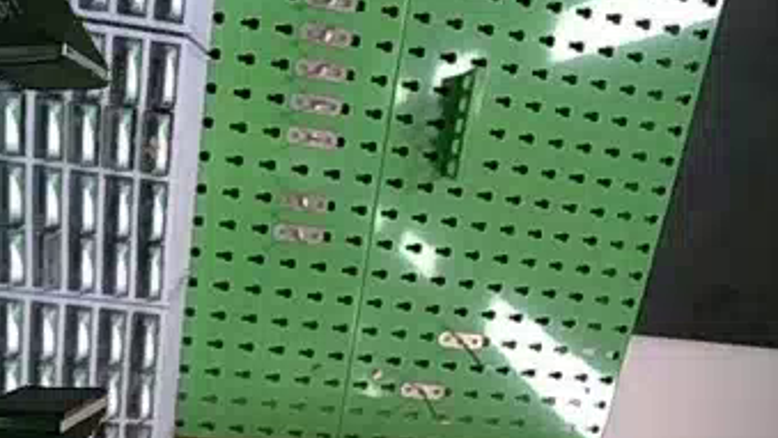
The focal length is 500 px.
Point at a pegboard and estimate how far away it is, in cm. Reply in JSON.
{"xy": [416, 331], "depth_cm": 83.5}
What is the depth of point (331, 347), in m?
0.827
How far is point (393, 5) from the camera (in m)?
0.724
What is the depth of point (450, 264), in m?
0.815
